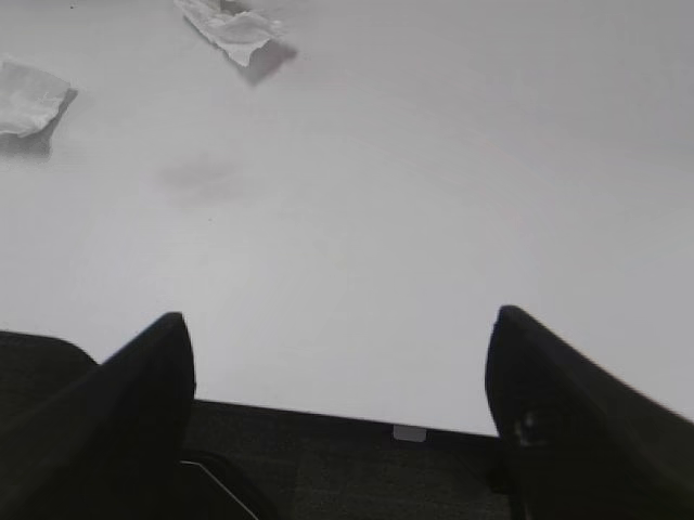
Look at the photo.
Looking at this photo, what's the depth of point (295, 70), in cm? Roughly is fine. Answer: 39 cm
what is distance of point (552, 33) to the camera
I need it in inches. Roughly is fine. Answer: 16 in
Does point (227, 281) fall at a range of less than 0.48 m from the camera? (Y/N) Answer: Y
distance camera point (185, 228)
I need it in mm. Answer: 344 mm
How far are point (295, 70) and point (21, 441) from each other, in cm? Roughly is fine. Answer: 35 cm
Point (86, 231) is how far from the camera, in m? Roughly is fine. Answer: 0.34 m
